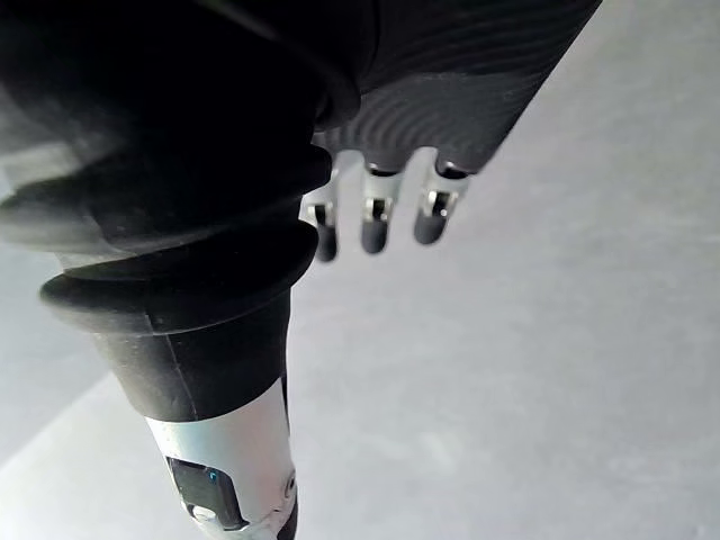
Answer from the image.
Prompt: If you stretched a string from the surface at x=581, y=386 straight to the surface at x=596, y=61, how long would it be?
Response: 479mm

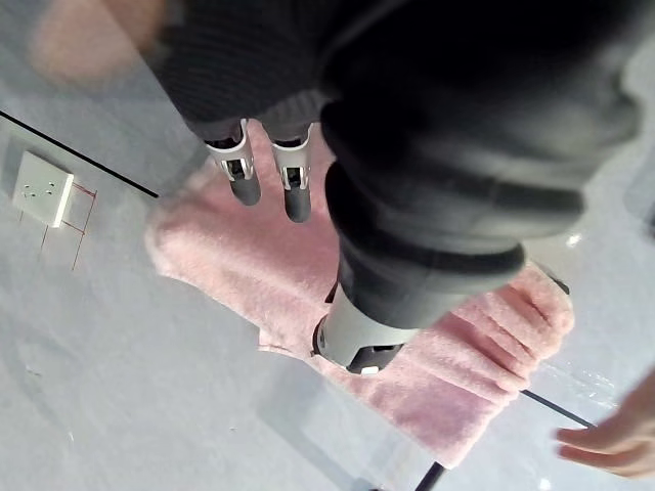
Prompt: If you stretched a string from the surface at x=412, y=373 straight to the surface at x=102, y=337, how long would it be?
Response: 431mm

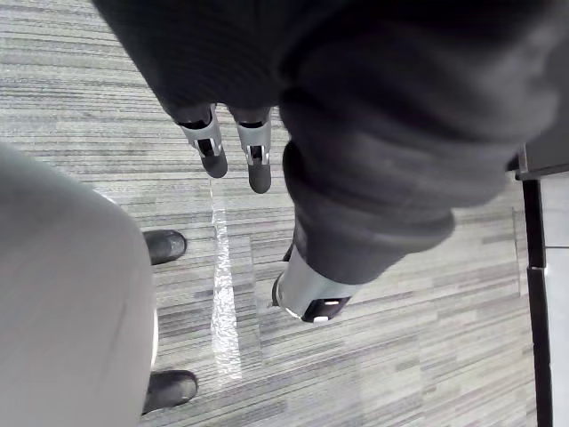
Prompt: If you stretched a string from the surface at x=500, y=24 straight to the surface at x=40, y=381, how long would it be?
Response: 186mm

